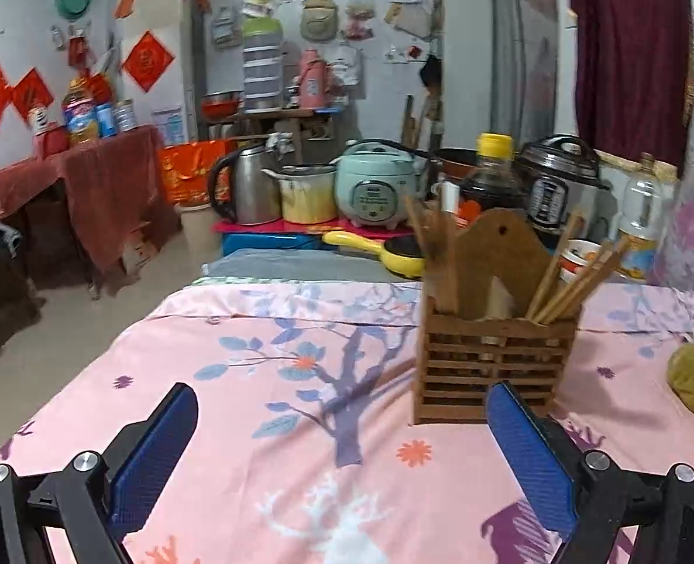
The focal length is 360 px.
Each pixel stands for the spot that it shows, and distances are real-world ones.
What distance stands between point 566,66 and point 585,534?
1.43 metres

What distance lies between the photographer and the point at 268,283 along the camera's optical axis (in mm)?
648

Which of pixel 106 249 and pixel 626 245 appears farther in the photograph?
pixel 106 249

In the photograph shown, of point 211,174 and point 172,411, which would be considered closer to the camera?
point 172,411

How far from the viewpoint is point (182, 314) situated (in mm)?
519

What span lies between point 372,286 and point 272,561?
1.472 ft

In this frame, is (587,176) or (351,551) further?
(587,176)

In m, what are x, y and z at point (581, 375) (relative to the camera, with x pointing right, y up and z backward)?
(0.293, -0.115, -0.368)

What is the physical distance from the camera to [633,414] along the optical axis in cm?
29.1

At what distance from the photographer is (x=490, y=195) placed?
1.043ft

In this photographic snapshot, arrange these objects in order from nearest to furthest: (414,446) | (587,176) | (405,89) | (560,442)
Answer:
(560,442), (414,446), (587,176), (405,89)

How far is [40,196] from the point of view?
1.23 metres

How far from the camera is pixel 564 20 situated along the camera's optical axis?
0.87 metres

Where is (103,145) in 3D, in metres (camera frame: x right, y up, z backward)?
(-1.132, 0.640, -1.312)

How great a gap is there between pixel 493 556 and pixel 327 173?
90.0 cm

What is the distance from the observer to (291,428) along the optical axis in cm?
31.6

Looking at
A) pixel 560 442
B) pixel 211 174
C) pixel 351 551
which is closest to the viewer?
pixel 560 442

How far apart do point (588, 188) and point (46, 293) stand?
2556mm

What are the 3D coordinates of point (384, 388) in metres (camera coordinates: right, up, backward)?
(0.041, -0.114, -0.374)

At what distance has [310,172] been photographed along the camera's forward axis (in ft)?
3.02

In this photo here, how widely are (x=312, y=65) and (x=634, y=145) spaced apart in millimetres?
1683

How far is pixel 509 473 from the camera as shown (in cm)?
25.9

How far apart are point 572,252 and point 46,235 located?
2.60m
